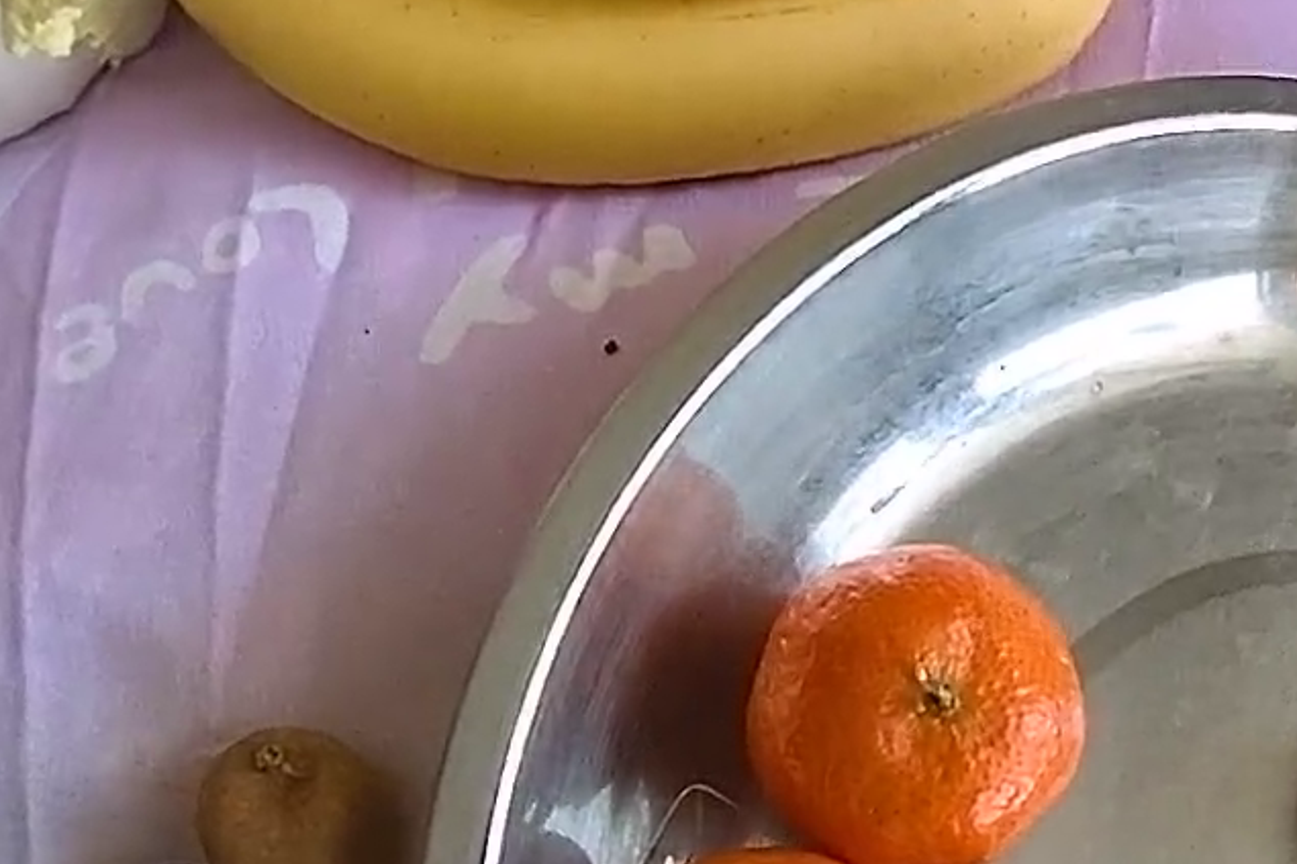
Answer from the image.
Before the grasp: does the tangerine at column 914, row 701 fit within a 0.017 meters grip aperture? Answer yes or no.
no
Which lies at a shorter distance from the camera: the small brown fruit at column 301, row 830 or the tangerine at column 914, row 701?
the tangerine
